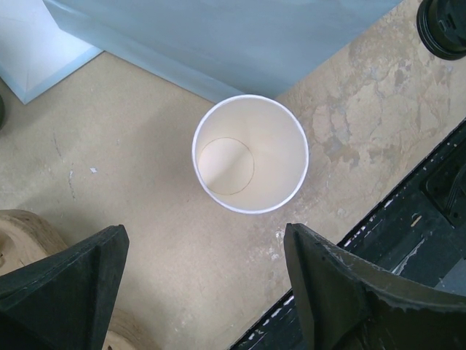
To line up with the cup at (249,140), the gripper must shift right.
To line up with the black lid at (451,20), the gripper must shift right.
The cup at (249,140) is at a depth of 32.0 cm.
